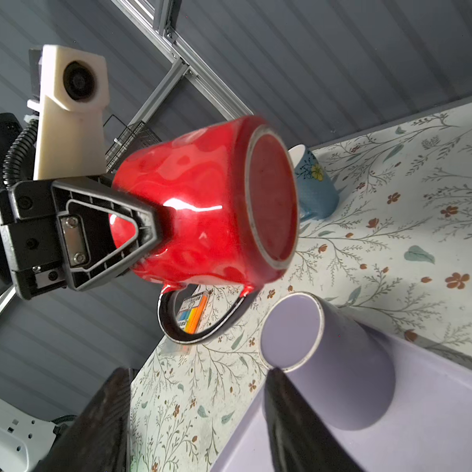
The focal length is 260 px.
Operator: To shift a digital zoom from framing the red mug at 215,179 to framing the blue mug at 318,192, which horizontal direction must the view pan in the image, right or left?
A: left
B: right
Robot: B
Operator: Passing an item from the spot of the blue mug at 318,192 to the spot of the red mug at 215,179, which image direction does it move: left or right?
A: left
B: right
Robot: A
